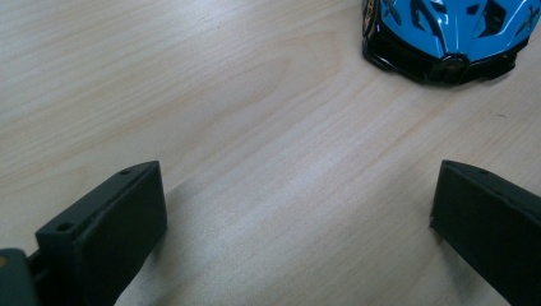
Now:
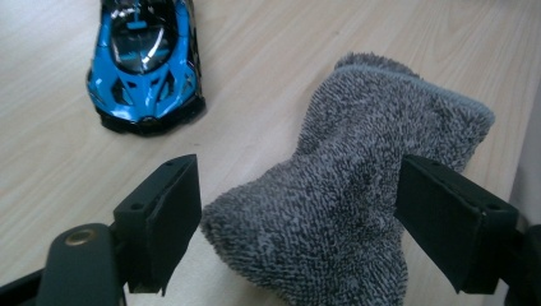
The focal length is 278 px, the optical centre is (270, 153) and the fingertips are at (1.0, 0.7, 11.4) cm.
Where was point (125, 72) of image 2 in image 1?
out of view
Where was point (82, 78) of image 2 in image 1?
out of view
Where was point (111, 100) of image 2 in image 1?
[408, 18]
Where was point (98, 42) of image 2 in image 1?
out of view
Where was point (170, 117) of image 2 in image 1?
[478, 67]
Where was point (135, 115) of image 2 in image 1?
[437, 49]
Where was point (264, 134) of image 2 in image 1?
out of view
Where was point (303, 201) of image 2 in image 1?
out of view
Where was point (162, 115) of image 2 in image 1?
[476, 60]
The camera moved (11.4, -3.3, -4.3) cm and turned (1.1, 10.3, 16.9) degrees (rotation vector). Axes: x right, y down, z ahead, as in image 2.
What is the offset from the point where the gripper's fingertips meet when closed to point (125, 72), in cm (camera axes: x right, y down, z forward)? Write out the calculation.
In image 1: out of view, so can't triangulate
Estimated depth ≈ 17.2 cm
Right of the camera ≈ -9.1 cm
Down from the camera ≈ -5.1 cm
From the fingertips = (right, down, depth) − fingertips = (-9.1, -5.1, 17.2) − (1.0, 0.7, 11.4) = (-10.1, -5.8, 5.8) cm
Is that point where the fingertips would close? no
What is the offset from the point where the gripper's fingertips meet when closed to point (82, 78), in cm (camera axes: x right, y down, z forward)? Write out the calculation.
In image 1: out of view, so can't triangulate
Estimated depth ≈ 20.0 cm
Right of the camera ≈ -13.7 cm
Down from the camera ≈ -5.5 cm
From the fingertips = (right, down, depth) − fingertips = (-13.7, -5.5, 20.0) − (1.0, 0.7, 11.4) = (-14.7, -6.2, 8.6) cm
Is that point where the fingertips would close? no
